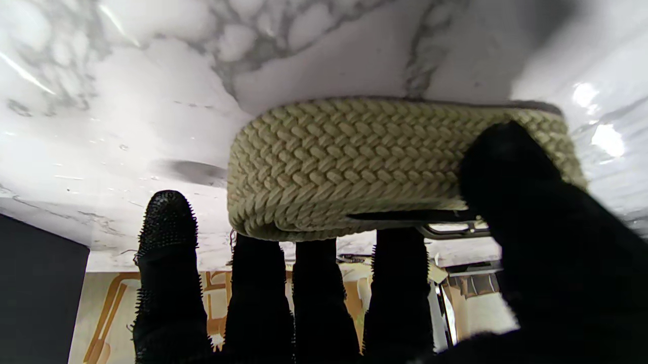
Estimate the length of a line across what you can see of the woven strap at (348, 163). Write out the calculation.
Real size: about 12.3 cm
Endpoints: (227, 186), (564, 123)
Size in the image = sqrt((564 - 227)^2 + (186 - 123)^2) = 343 px
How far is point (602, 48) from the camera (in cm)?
7.6
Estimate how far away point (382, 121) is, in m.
0.081
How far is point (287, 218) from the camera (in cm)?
8.9
